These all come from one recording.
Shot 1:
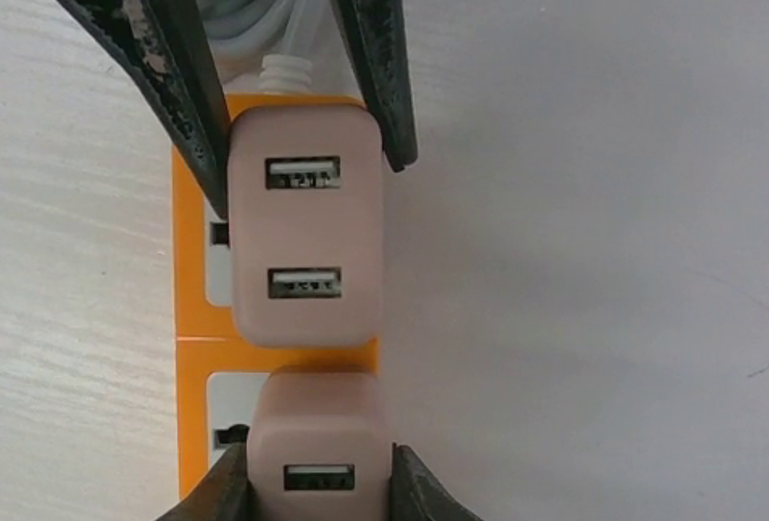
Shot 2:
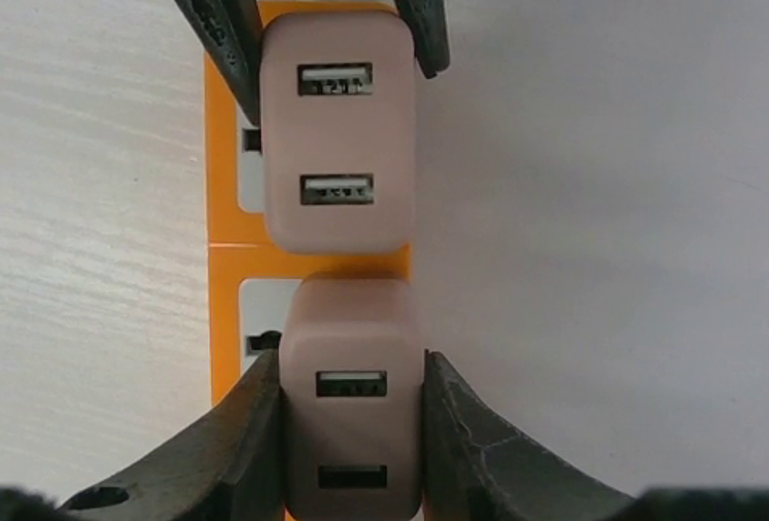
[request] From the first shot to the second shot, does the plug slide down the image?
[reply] no
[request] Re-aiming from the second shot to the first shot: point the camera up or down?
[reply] up
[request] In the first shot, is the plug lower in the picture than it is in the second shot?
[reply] yes
